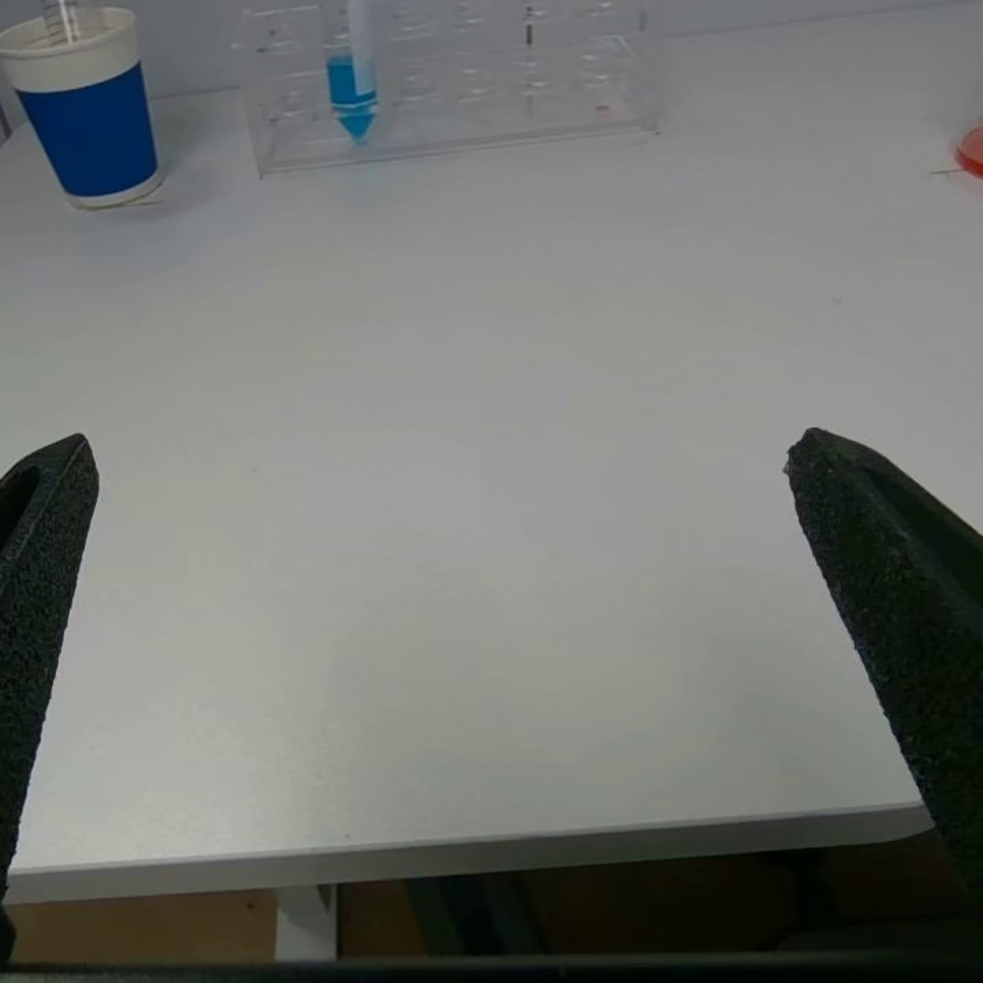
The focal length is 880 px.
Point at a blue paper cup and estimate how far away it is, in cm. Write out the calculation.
Location: (74, 77)
Endpoints: (31, 123), (145, 94)
Apparent size = sqrt((145 - 31)^2 + (123 - 94)^2) = 118 px
Actual size ≈ 6.4 cm
Depth = focal length * actual size / apparent size = 880 * 6.4 / 118 = 47.7 cm
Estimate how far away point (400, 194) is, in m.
0.48
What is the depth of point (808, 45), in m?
0.58
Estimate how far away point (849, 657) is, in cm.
23.7
